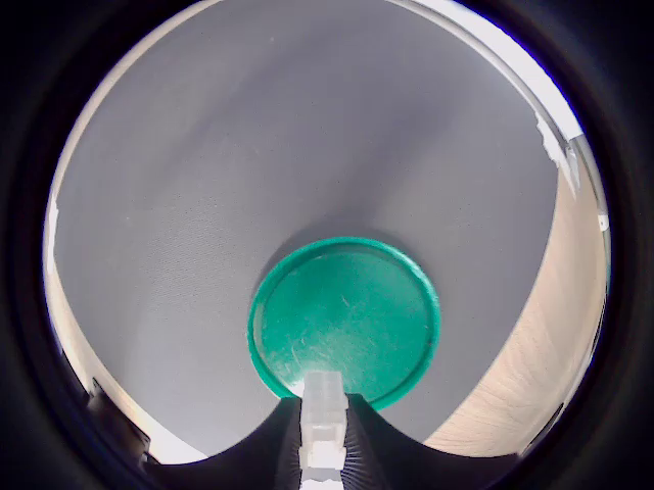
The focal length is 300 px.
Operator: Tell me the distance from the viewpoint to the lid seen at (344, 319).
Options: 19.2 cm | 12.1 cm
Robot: 12.1 cm
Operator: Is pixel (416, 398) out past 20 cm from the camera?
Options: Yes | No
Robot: No
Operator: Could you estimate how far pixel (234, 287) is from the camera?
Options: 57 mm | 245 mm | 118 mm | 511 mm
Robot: 118 mm
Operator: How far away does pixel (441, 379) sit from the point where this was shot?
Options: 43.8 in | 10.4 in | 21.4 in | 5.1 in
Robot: 5.1 in
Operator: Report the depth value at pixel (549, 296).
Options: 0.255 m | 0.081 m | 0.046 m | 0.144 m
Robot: 0.144 m
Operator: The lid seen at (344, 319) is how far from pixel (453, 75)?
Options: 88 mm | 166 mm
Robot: 166 mm
